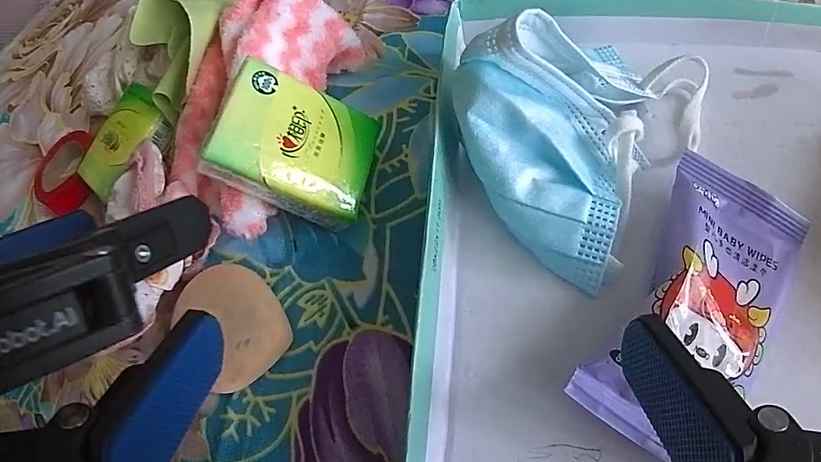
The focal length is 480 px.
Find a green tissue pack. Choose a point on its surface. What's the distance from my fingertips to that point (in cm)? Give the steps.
Where the fingertips would meet: at (422, 306), depth ≈ 12.9 cm
Green tissue pack: at (285, 142), depth ≈ 17.3 cm
Forward = object depth - fingertip depth = 17.3 - 12.9 = 4.4 cm
Right of the fingertips ≈ -5.0 cm
Down from the fingertips ≈ -4.8 cm
Straight-line distance = √(forward² + right² + down²) = √(4.4² + (-5.0)² + (-4.8)²) = 8.2 cm
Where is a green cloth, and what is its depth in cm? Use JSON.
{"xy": [182, 5], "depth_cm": 20.6}
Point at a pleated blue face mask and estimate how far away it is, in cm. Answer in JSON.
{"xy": [550, 121], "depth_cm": 16.2}
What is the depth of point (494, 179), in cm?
16.3
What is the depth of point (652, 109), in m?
0.191
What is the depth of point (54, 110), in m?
0.291
